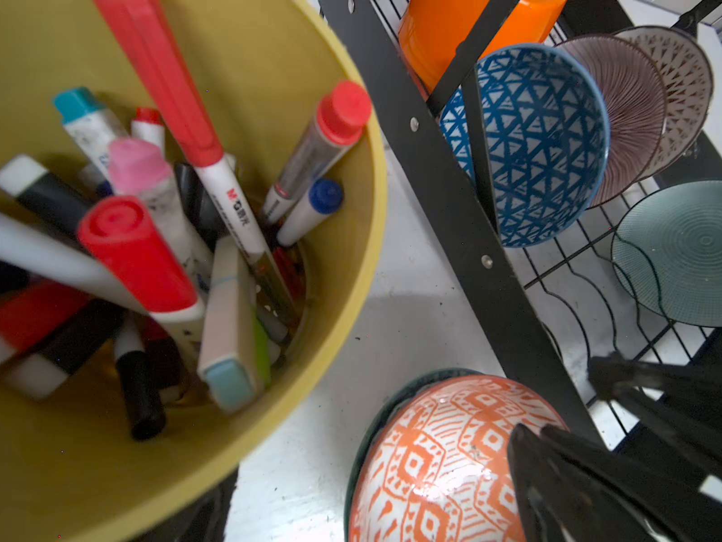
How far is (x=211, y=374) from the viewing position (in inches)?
2.73

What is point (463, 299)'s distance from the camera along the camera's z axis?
239mm

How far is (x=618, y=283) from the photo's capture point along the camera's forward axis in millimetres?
285

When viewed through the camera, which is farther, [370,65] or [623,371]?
[370,65]

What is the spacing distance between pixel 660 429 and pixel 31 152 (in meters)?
0.248

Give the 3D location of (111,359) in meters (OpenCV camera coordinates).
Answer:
(-0.091, 0.030, 0.115)

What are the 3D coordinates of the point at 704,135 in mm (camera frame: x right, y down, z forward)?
(321, -118, 270)

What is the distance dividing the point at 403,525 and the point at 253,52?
167 millimetres

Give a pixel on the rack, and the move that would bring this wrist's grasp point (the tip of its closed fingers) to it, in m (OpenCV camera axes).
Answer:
[451,192], offset (0.054, -0.095, 0.093)

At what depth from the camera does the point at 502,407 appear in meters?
0.135

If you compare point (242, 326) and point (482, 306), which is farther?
point (482, 306)

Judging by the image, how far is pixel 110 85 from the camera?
0.318 feet

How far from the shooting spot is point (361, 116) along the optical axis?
2.41 inches

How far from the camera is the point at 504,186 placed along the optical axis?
0.242m

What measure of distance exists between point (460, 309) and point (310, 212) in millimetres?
177

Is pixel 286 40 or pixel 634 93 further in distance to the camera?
pixel 634 93

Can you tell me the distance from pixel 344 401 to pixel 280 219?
12.7 cm

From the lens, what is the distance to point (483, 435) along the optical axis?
0.427ft
